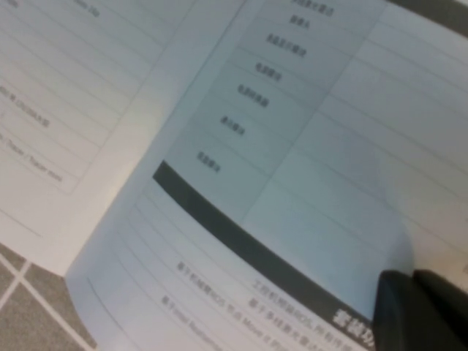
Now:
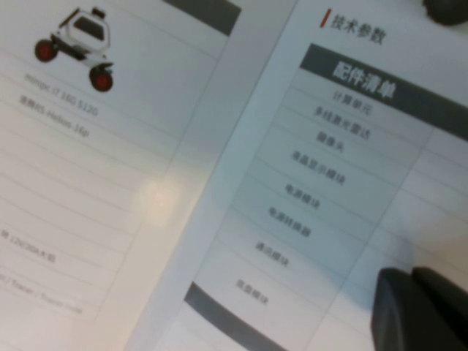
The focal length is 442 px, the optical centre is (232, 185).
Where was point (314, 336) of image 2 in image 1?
[259, 213]
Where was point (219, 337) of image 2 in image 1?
[179, 217]
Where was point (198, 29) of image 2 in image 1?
out of view
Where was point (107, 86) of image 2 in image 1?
out of view
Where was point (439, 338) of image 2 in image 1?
on the gripper
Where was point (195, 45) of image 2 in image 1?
out of view
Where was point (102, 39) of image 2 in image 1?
out of view
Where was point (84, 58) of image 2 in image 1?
out of view
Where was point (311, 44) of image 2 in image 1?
out of view
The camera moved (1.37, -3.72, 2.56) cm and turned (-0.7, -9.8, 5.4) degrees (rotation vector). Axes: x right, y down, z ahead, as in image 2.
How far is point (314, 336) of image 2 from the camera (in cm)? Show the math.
In image 1: (259, 213)
Lens distortion: small
With the camera's turn undone = (259, 213) rotated by (0.7, 9.8, -5.4) degrees = (339, 202)
Disparity in y = 202 - 336 = -134 px
Pixels from centre = 202 - 185 = 17 px
Depth = (focal length * move down - pixels from centre * move ahead) / disparity = (442 * (-3.72) - 17 * 2.56) / (-134) = (-1644.24 - 43.52) / (-134) = -1687.76 / (-134) = 12.6 cm
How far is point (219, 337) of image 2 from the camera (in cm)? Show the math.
In image 1: (179, 217)
Lens distortion: small
With the camera's turn undone = (179, 217) rotated by (0.7, 9.8, -5.4) degrees = (258, 213)
Disparity in y = 213 - 337 = -124 px
Pixels from centre = 213 - 185 = 28 px
Depth = (focal length * move down - pixels from centre * move ahead) / disparity = (442 * (-3.72) - 28 * 2.56) / (-124) = (-1644.24 - 71.68) / (-124) = -1715.92 / (-124) = 13.8 cm
